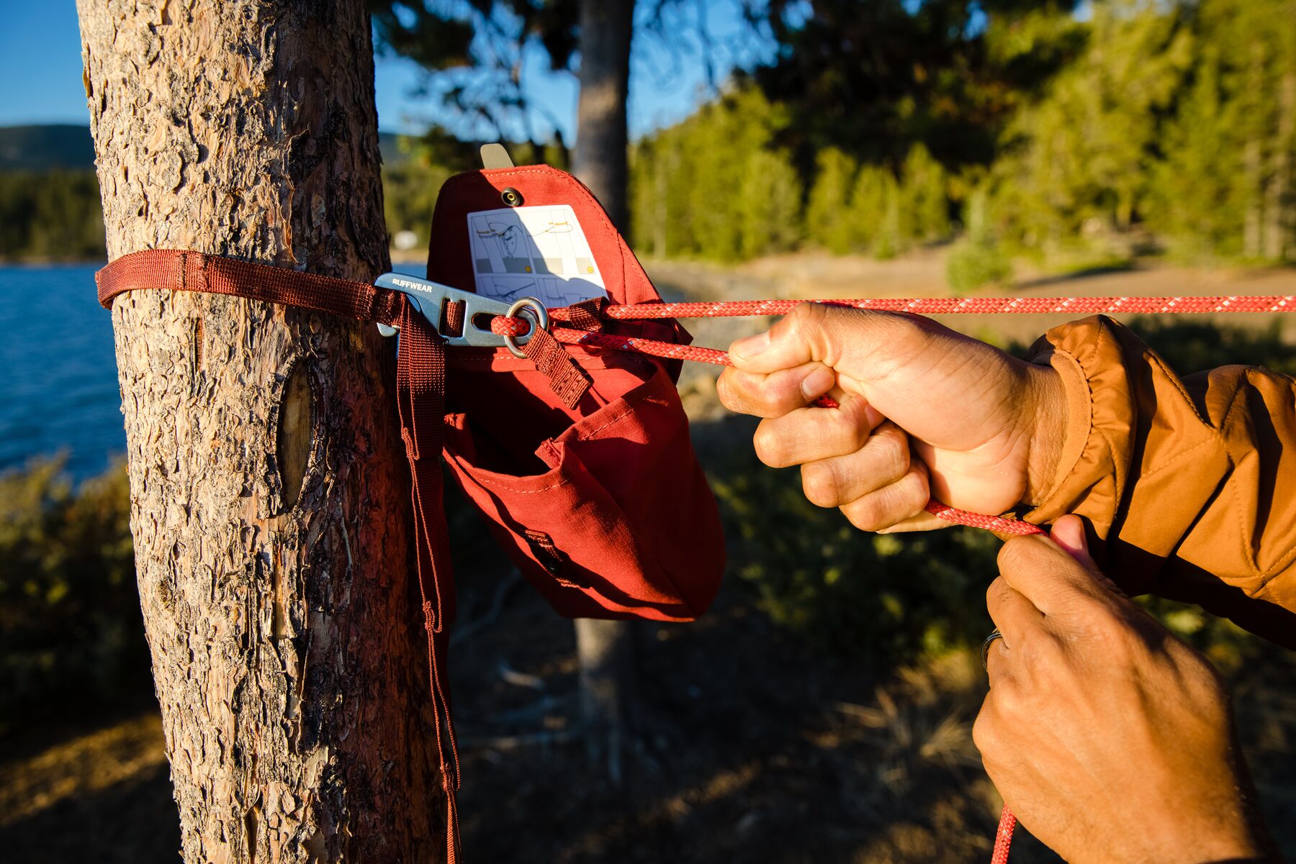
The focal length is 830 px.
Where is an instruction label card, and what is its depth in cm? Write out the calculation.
Position in the image: (533, 255)
Edge pixels: (468, 234), (605, 285)
Size in the image = √((605 − 468)² + (285 − 234)²) = 146 px
Actual size ≈ 7.0 cm
Depth = focal length × actual size ÷ size in the image = 830 × 7.0 ÷ 146 = 39.8 cm
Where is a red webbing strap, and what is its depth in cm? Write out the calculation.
Position in the image: (245, 283)
Edge pixels: (97, 273), (403, 303)
Size in the image = √((403 − 97)² + (303 − 273)²) = 307 px
Actual size ≈ 11.9 cm
Depth = focal length × actual size ÷ size in the image = 830 × 11.9 ÷ 307 = 32.2 cm
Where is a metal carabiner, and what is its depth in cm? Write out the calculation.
Position in the image: (471, 308)
Edge pixels: (374, 283), (547, 328)
Size in the image = √((547 − 374)² + (328 − 283)²) = 179 px
Actual size ≈ 7.9 cm
Depth = focal length × actual size ÷ size in the image = 830 × 7.9 ÷ 179 = 36.6 cm
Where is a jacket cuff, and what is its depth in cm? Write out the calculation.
Position in the image: (1088, 422)
Edge pixels: (1088, 319), (1098, 537)
Size in the image = √((1098 − 1088)² + (537 − 319)²) = 218 px
Actual size ≈ 9.8 cm
Depth = focal length × actual size ÷ size in the image = 830 × 9.8 ÷ 218 = 37.3 cm
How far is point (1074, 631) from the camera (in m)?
0.323
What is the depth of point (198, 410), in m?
0.324
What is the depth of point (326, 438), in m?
0.340
